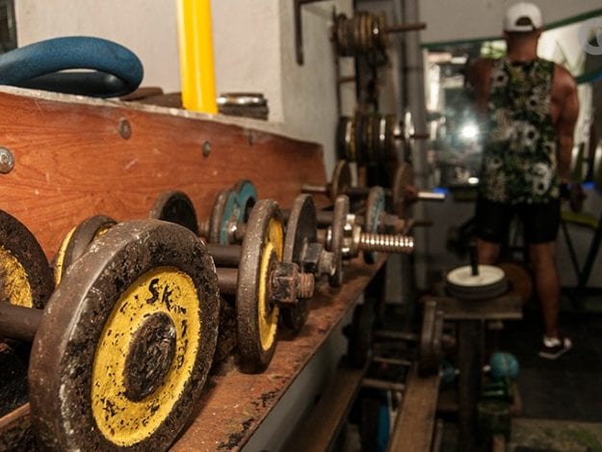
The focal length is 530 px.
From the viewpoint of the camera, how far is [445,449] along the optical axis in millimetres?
2397

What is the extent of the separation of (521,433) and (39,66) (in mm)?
2424

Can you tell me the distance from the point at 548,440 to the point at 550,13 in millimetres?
3104

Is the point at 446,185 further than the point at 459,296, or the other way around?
the point at 446,185

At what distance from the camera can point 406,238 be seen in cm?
126

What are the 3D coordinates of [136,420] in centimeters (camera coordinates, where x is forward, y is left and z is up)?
(55, 17, -20)

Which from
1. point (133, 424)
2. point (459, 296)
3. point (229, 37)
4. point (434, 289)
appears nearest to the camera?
point (133, 424)

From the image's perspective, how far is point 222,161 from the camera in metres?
1.31

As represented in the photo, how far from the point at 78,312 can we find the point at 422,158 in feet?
13.1

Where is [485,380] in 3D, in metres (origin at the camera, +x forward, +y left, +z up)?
(2.58, -0.87, -0.73)

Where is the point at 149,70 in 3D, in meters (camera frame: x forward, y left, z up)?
(1.81, 0.52, 0.53)

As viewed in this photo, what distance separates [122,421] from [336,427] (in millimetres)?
1228

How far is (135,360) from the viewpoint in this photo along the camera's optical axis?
1.73 ft

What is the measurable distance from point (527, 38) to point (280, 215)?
7.96 feet

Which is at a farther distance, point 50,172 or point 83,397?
point 50,172

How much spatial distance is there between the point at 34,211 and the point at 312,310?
612 mm

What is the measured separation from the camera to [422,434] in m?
1.63

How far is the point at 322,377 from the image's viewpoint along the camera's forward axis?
2198 millimetres

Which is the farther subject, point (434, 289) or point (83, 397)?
point (434, 289)

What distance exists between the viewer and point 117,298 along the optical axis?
0.48 meters

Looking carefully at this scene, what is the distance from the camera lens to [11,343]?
1.91 ft

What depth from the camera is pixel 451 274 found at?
256 cm

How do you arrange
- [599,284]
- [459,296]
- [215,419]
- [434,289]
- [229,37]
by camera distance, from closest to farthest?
[215,419], [229,37], [459,296], [434,289], [599,284]
